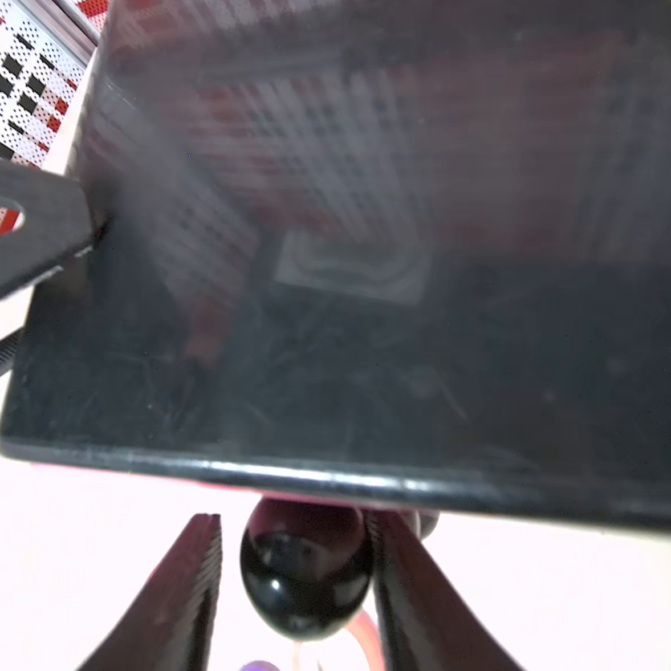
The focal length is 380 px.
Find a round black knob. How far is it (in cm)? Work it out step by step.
Pixel: (306, 553)
Edge pixels: (240, 564), (370, 579)
Span in the image = sqrt((370 - 240)**2 + (579 - 564)**2) = 131 px
Physical span ~ 2.7 cm
Distance = focal length * physical span / span in the image = 380 * 2.7 / 131 = 7.8 cm
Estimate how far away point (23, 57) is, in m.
0.542
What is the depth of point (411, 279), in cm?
7.0
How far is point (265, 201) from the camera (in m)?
0.092
